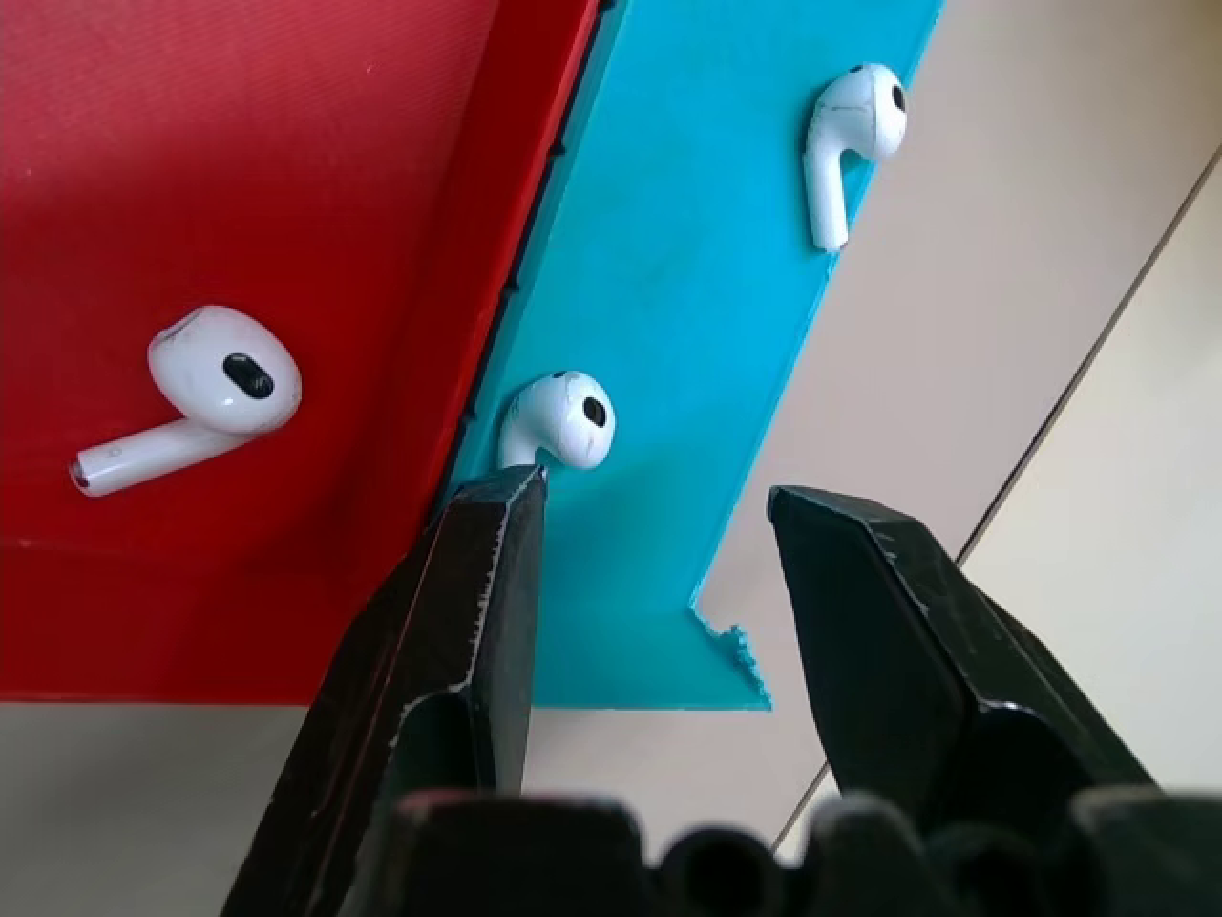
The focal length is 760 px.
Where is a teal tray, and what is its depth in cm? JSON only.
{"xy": [707, 285], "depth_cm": 13.0}
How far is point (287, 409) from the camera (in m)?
0.098
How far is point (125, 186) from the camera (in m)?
0.091
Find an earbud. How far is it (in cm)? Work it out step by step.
Location: (556, 417)
Opposite edges: (503, 418), (616, 421)
Apparent span = sqrt((616 - 503)^2 + (421 - 418)^2) = 113 px
Actual span ≈ 1.7 cm
Depth = focal length * actual span / apparent span = 760 * 1.7 / 113 = 11.4 cm
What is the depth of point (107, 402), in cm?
9.7
